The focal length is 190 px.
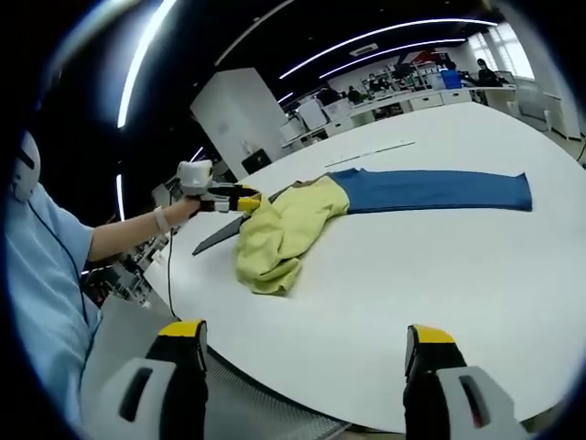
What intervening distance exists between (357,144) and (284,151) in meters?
2.51

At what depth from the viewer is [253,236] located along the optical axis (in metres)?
0.35

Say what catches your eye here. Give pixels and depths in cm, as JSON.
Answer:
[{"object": "blue template", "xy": [435, 191], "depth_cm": 23.1}, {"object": "garment", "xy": [279, 234], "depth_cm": 32.9}]

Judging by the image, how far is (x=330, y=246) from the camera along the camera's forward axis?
268mm

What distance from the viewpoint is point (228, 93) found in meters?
2.17

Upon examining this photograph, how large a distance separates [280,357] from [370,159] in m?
0.48

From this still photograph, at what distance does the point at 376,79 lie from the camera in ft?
12.59

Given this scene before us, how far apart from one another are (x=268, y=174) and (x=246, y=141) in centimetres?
204.2

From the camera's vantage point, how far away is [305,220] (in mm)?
324

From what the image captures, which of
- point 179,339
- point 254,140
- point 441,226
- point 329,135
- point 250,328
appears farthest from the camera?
point 254,140

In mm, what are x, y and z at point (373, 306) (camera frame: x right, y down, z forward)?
(66, 67, 163)

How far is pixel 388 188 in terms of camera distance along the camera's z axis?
0.30 meters

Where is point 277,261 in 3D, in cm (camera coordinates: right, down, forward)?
(-3.4, 3.7, 25.9)

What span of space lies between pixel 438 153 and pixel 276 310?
423 millimetres

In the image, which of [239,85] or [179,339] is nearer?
[179,339]

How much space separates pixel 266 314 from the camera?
0.739ft

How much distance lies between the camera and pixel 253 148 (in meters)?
2.68

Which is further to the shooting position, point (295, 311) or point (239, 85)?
point (239, 85)
